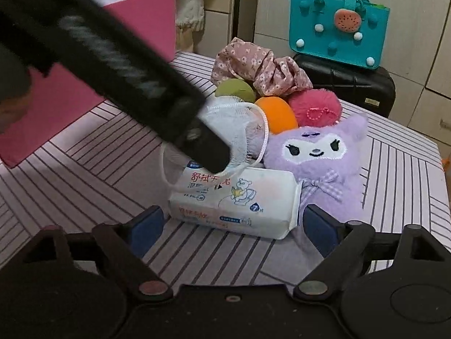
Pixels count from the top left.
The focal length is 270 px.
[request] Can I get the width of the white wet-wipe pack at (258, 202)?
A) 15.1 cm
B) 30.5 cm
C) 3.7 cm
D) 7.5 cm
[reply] C) 3.7 cm
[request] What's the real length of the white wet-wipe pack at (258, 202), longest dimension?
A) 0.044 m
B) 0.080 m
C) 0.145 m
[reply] B) 0.080 m
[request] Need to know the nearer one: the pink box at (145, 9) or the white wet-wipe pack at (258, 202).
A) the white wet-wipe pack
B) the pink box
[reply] A) the white wet-wipe pack
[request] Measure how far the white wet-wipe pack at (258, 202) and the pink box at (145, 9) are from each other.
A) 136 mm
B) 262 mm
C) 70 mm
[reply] B) 262 mm
